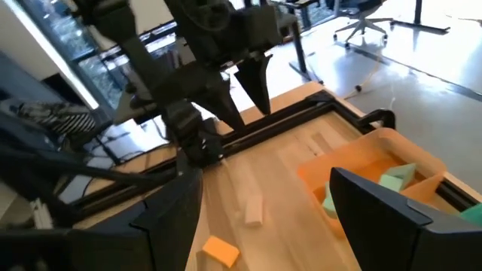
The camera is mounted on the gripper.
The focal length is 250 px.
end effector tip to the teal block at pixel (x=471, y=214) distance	13 inches
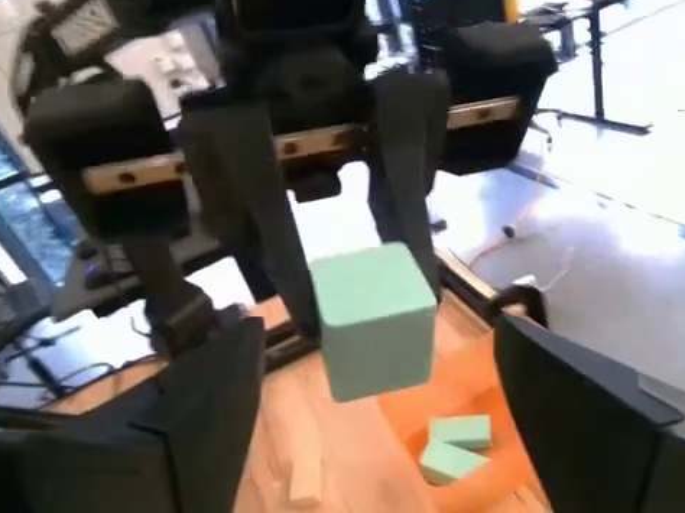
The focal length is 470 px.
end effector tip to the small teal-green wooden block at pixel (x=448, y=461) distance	15 inches
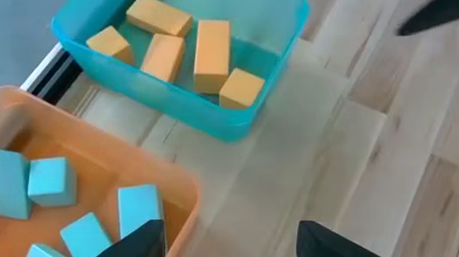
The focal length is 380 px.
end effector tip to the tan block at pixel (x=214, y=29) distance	11 inches
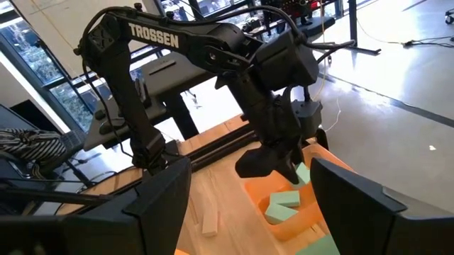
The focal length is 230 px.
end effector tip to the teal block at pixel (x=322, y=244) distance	15 inches
